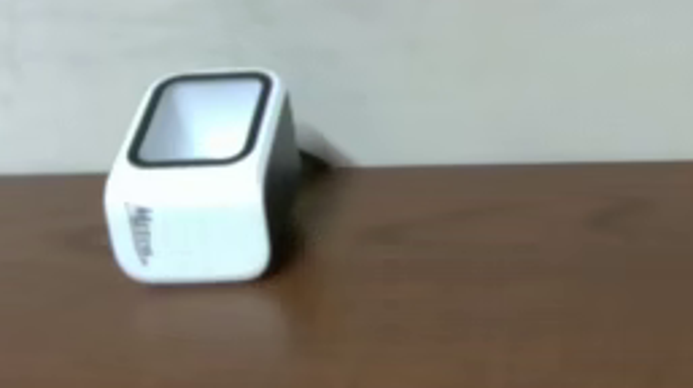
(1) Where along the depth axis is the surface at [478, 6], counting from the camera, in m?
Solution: Depth: 0.564 metres.
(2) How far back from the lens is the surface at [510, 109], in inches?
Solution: 23.1 inches.
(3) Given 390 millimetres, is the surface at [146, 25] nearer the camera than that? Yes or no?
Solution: No.
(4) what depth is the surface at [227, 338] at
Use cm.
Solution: The surface at [227, 338] sits about 45.7 centimetres away.
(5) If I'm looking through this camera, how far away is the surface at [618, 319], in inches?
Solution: The depth is 16.2 inches.
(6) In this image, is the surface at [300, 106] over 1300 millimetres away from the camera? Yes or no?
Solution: No.
